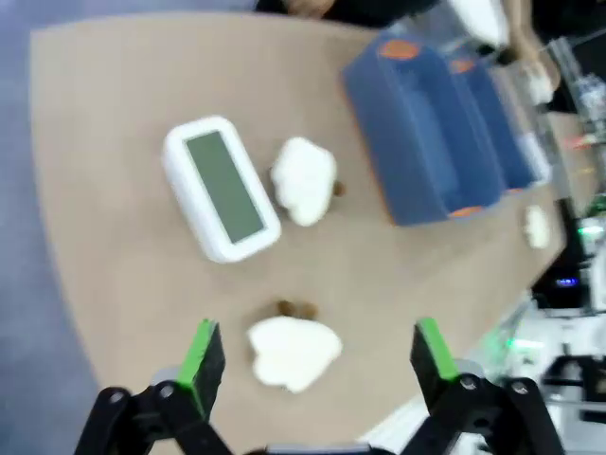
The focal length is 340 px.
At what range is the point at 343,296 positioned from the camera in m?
0.419

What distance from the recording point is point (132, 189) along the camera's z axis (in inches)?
12.45

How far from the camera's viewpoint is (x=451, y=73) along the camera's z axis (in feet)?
1.671

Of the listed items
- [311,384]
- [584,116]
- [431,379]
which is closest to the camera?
[431,379]

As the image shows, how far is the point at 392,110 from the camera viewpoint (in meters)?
0.413

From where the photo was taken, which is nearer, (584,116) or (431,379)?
(431,379)

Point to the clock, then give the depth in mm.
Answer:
[222, 188], 317 mm

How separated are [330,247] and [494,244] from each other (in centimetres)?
41.0

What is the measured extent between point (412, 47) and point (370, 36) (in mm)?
114

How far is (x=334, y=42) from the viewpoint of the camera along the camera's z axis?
0.503 meters

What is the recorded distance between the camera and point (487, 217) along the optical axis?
2.044ft

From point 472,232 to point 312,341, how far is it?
40.7 centimetres

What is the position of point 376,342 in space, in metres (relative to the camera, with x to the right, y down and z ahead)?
(0.099, 0.145, 0.432)

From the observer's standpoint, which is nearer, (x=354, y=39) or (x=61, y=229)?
(x=61, y=229)

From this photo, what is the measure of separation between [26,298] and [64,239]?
0.986m

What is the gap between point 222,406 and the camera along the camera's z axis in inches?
12.80

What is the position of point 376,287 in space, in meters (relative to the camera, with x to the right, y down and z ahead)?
(0.100, 0.073, 0.447)

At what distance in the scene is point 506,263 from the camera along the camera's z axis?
63.6 centimetres

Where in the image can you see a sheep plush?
(292, 352)
